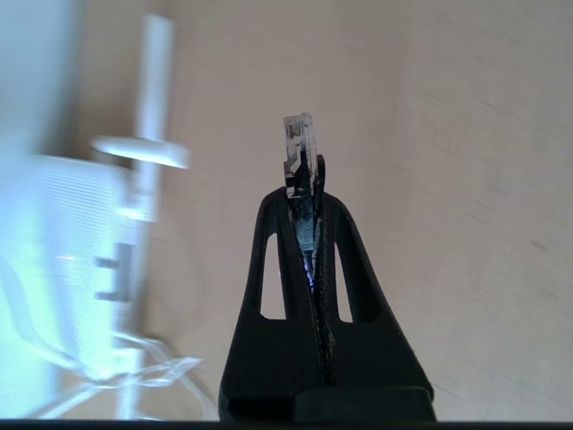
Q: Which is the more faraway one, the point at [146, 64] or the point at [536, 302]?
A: It would be the point at [146, 64].
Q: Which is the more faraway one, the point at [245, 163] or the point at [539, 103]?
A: It would be the point at [245, 163].
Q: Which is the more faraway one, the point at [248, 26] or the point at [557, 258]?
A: It would be the point at [248, 26].
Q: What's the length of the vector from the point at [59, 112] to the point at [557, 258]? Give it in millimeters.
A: It's about 404 mm.
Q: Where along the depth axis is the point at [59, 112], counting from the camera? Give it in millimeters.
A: 353 mm, roughly.
